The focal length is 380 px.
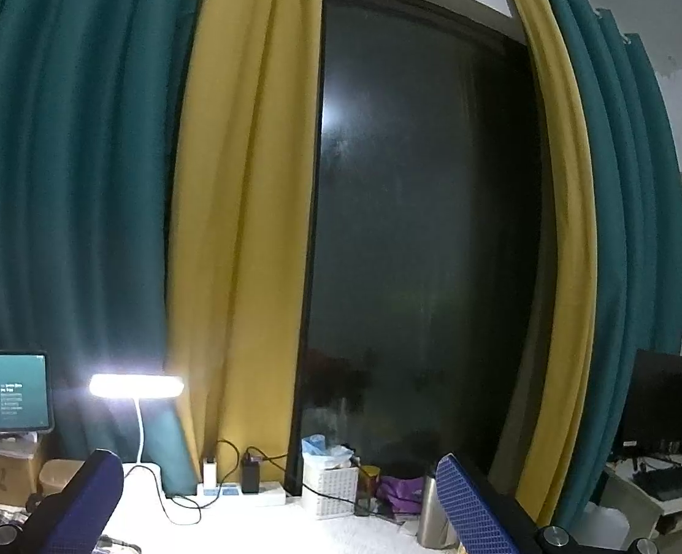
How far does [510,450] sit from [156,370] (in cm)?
85.1

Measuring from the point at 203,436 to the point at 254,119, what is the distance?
0.653 metres

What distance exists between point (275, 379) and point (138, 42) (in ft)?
2.433

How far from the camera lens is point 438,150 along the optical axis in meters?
0.927

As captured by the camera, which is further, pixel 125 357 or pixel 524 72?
pixel 524 72

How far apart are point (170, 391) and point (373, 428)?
1.585ft

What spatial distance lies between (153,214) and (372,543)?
0.708 metres

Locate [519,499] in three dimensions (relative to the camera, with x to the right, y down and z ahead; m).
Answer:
(0.481, 0.525, 0.763)

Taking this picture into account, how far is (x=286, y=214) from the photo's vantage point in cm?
68.9

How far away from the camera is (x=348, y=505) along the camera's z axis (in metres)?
0.662

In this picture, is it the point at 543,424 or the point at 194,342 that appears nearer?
the point at 194,342

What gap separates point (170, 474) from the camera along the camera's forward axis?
63.6cm

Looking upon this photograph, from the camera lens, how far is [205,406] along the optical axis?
2.264ft

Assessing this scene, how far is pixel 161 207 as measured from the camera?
59.5 centimetres

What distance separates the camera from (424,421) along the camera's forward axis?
868 millimetres

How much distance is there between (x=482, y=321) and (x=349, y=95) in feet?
2.134

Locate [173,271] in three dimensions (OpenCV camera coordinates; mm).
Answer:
(-281, -16, 598)

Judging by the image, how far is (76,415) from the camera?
1.957 feet

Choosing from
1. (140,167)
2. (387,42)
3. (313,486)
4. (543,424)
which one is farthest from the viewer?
(387,42)

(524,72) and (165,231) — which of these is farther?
(524,72)

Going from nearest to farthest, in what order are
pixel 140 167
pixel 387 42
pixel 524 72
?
pixel 140 167, pixel 387 42, pixel 524 72

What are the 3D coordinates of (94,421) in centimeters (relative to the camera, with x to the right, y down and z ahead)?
(-48.9, 27.5, 59.7)

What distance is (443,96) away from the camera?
0.940m
